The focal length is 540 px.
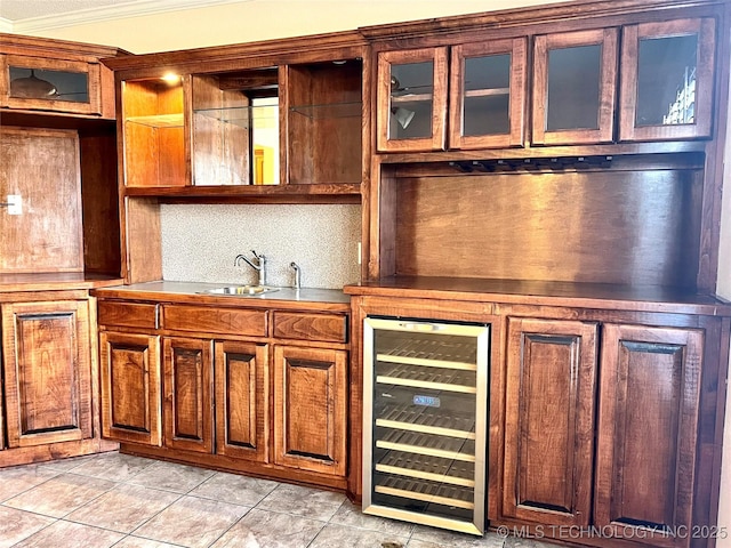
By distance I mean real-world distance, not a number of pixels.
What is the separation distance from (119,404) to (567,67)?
2.85 m

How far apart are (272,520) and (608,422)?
4.90ft

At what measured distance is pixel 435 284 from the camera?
253 cm

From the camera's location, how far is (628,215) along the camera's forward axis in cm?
255

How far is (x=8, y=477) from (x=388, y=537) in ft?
6.67

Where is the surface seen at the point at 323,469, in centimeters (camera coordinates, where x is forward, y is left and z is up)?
(262, 20, -95)

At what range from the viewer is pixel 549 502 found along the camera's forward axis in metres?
2.22

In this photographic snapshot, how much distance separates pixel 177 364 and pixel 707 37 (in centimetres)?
283

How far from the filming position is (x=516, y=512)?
226 cm

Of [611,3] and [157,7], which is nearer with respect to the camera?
[611,3]

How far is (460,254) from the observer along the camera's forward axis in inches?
113

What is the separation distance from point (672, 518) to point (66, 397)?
2998 mm

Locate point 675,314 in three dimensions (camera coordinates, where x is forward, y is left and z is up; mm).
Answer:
(1983, -1144, -150)

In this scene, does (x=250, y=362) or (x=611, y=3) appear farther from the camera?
(x=250, y=362)

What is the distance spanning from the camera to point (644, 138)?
217 centimetres

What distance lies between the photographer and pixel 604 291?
2.29 m

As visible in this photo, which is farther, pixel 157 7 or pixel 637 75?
pixel 157 7

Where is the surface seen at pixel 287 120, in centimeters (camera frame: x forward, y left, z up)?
(284, 41, 81)

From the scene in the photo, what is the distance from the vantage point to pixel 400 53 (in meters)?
2.53

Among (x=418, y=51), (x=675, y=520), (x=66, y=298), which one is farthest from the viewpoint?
(x=66, y=298)

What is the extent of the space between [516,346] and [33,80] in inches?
117

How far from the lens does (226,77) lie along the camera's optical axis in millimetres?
3109

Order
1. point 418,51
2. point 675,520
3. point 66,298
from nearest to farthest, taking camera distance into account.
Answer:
1. point 675,520
2. point 418,51
3. point 66,298
